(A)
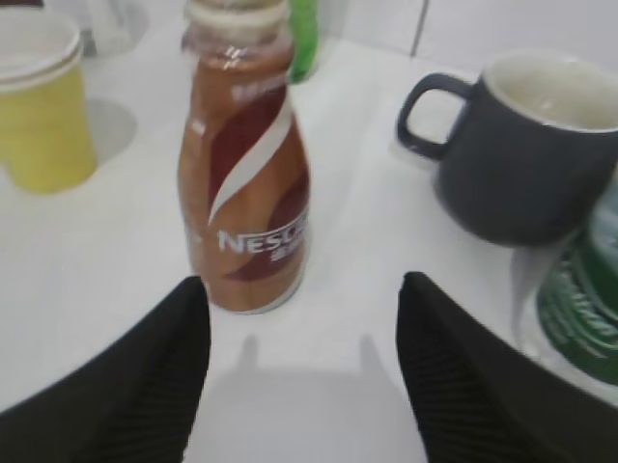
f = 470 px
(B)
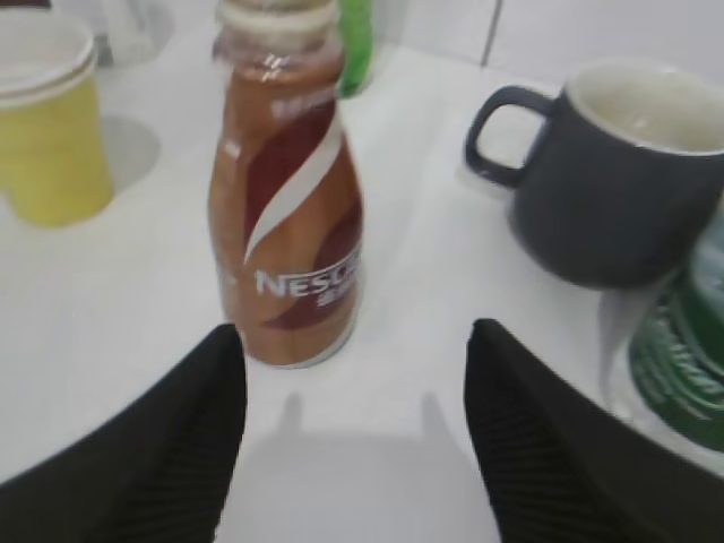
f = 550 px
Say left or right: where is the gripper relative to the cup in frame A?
left
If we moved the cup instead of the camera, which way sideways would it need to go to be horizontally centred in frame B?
left
